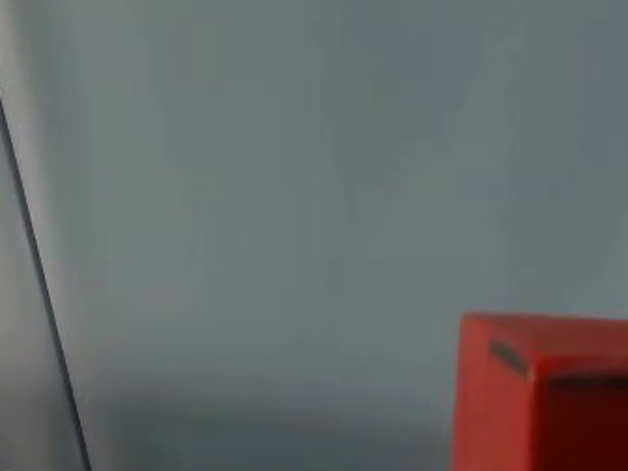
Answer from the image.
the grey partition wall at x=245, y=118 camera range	59.8 centimeters
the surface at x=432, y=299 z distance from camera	65.4 centimeters
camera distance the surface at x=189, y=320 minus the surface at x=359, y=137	10.6 centimeters
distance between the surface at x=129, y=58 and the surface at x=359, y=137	12.5 centimeters
